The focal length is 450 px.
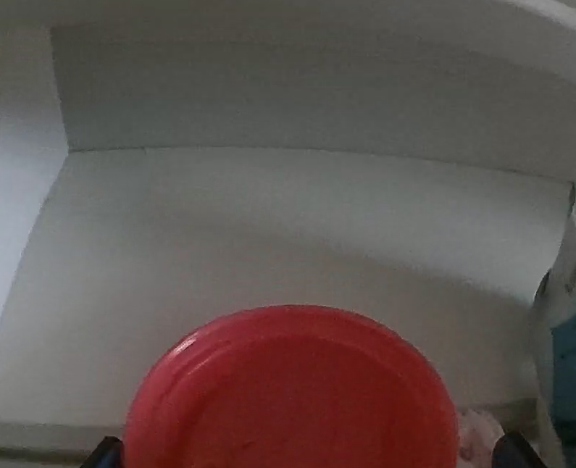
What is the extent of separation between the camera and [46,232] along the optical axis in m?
0.195

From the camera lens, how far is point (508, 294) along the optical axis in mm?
201

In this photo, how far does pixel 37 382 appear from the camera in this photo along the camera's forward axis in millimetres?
138

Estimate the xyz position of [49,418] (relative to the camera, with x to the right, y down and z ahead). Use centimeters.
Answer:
(-8.3, 5.9, 12.8)

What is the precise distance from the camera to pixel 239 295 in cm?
18.2

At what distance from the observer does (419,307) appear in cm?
18.9

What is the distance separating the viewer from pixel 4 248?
0.546ft

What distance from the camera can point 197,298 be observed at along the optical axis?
178 mm

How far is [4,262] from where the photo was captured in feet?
0.541

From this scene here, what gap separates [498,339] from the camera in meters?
0.179
